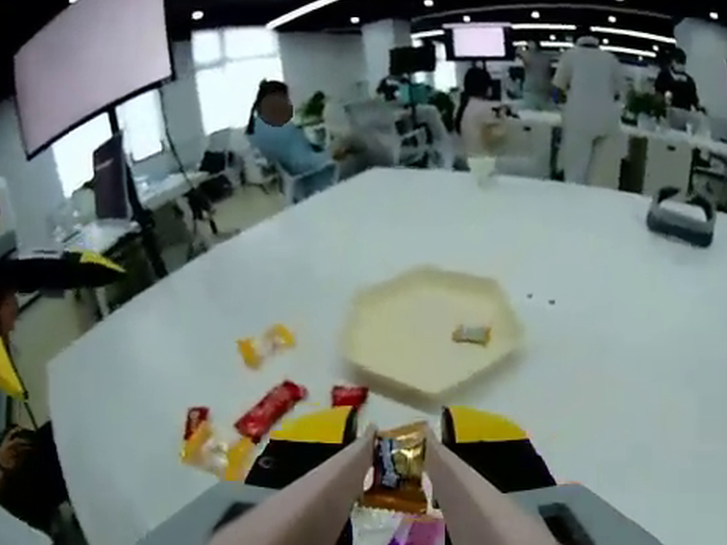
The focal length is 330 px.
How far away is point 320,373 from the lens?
1.210 feet

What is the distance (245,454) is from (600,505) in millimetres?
308

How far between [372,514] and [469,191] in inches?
30.42

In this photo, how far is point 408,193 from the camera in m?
0.875

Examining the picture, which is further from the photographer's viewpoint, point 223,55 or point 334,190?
point 223,55

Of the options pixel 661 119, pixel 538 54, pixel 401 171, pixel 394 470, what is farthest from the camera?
pixel 538 54

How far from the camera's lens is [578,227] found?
55.8cm

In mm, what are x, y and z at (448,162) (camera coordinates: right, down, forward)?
(591, -777, 2186)

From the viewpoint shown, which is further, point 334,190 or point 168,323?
point 334,190

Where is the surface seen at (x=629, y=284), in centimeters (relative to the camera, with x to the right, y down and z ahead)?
(39.4, 2.4, 38.1)

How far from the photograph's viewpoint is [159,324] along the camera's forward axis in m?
0.504

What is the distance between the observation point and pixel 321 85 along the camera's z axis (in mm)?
5520

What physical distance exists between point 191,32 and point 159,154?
1955mm

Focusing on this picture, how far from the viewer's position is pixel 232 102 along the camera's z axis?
4.496 m

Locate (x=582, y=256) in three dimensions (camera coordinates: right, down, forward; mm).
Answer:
(367, -24, 473)

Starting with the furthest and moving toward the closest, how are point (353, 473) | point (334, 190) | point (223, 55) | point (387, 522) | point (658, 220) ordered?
point (223, 55)
point (334, 190)
point (658, 220)
point (387, 522)
point (353, 473)

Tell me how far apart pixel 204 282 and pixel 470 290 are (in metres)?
0.497

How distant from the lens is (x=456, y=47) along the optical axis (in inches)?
88.80

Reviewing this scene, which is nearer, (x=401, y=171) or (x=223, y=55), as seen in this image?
(x=401, y=171)

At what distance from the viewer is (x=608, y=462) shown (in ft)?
0.632

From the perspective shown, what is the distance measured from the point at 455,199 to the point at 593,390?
59.6 centimetres

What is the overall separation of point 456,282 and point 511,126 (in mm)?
2331

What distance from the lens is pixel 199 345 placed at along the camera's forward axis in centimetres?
44.4
